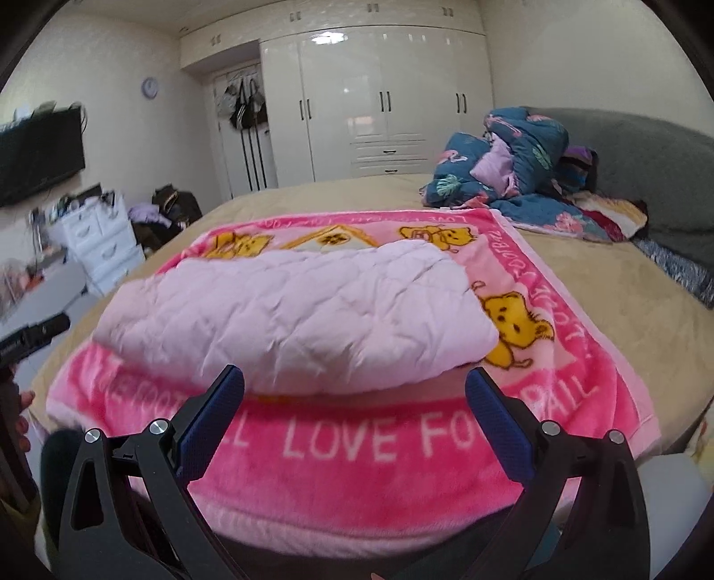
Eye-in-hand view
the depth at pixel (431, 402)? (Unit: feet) 0.9 feet
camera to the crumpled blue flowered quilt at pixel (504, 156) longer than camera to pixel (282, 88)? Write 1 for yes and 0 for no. 0
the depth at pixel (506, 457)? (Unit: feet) 0.2 feet
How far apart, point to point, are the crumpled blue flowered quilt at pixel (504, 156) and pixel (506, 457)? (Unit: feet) 4.0 feet
